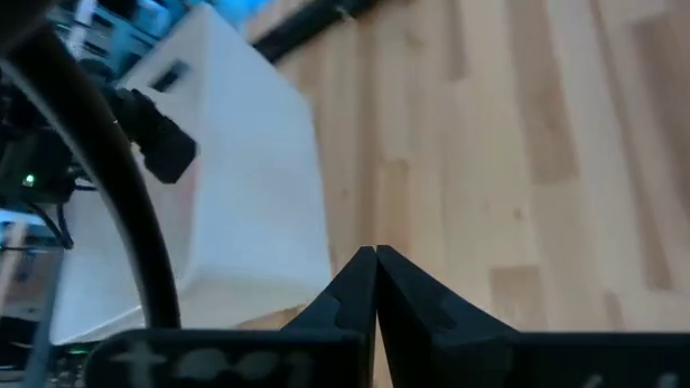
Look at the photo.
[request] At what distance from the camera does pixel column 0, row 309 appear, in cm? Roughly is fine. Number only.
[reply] 219
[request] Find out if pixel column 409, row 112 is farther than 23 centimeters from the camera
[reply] Yes.
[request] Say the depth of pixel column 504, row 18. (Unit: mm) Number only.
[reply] 421
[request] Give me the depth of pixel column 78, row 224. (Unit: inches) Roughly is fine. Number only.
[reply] 20
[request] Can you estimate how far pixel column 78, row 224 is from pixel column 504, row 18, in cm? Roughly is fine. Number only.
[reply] 61
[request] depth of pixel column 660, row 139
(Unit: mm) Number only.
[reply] 296
